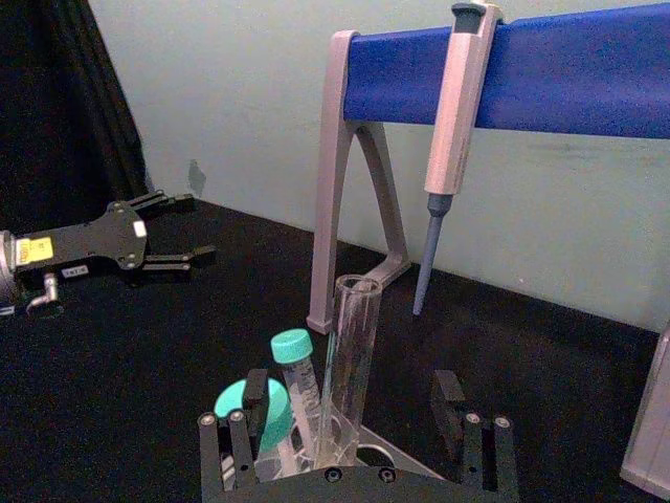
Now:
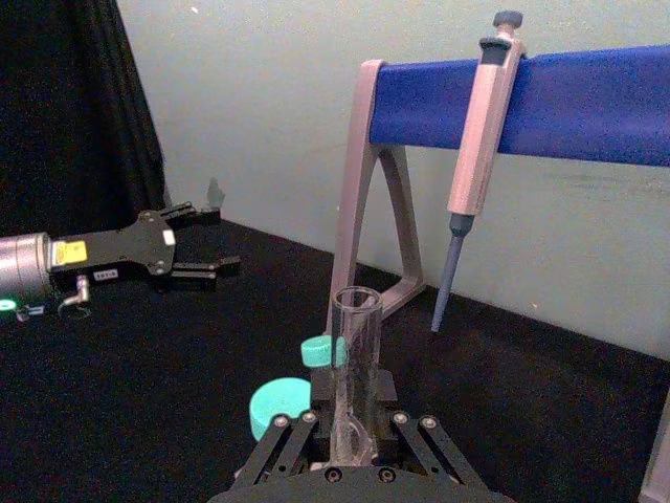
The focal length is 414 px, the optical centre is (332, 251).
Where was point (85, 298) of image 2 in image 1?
[53, 297]
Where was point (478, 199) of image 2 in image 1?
[456, 178]
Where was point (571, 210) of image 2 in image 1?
[555, 182]
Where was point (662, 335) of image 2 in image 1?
[647, 306]
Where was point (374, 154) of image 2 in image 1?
[349, 131]
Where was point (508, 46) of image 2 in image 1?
[482, 12]
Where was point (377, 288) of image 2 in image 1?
[363, 270]
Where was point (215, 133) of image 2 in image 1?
[190, 113]
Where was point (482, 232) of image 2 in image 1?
[464, 207]
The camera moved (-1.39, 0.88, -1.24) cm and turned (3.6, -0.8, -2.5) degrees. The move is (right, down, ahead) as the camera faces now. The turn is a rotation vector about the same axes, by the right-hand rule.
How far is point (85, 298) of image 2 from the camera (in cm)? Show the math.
Match in image 1: (53, 297)
Lens distortion: small
Without the rotation = (53, 297) rotated by (-3.6, 0.8, 2.5) degrees = (57, 311)
Disparity in x = 57 - 85 = -28 px
Pixels from centre = 57 - 332 = -275 px
Depth = (focal length * move right - pixels from centre * move ahead) / disparity = (414 * (-1.39) - (-275) * (-1.24)) / (-28) = (-575.46 - 341) / (-28) = -916.46 / (-28) = 32.7 cm
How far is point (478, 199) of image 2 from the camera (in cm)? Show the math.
Match in image 1: (456, 178)
Lens distortion: small
Without the rotation = (456, 178) rotated by (-3.6, 0.8, 2.5) degrees = (464, 210)
Disparity in x = 464 - 478 = -14 px
Pixels from centre = 464 - 332 = 132 px
Depth = (focal length * move right - pixels from centre * move ahead) / disparity = (414 * (-1.39) - 132 * (-1.24)) / (-14) = (-575.46 - (-163.68)) / (-14) = -411.78 / (-14) = 29.4 cm
